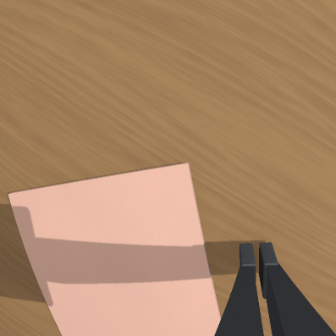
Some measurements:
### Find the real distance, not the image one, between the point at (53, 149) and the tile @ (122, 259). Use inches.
2 inches

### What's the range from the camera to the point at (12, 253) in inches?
6 inches

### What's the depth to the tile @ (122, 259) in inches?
5 inches

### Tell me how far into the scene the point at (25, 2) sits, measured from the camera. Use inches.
5 inches

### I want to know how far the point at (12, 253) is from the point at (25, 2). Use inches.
5 inches

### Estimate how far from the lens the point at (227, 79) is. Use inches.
4 inches

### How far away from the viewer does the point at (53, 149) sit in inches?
5 inches

